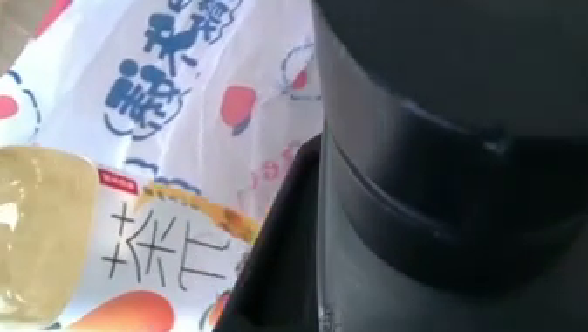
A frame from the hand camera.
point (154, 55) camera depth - 30.3 cm
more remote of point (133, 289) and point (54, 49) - point (54, 49)
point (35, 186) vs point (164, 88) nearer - point (35, 186)
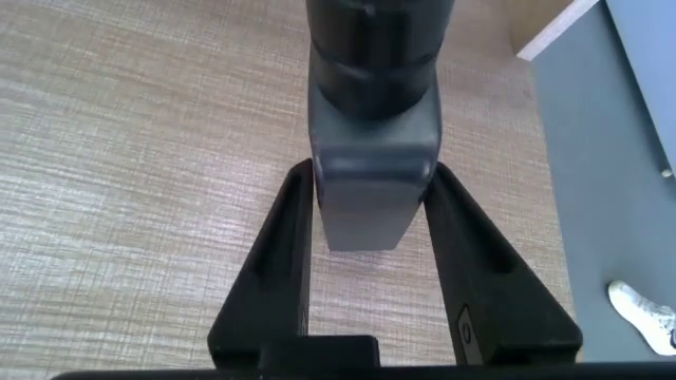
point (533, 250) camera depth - 22.7 cm
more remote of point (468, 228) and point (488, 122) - point (488, 122)
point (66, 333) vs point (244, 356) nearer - point (244, 356)
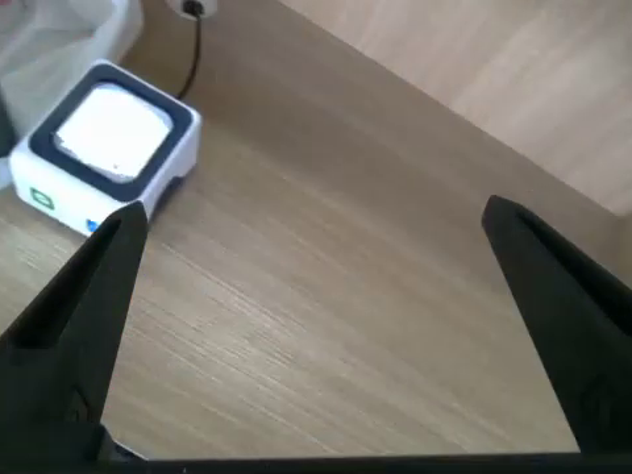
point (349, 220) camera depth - 41.2 cm
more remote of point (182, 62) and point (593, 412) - point (182, 62)
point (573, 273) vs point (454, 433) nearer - point (573, 273)
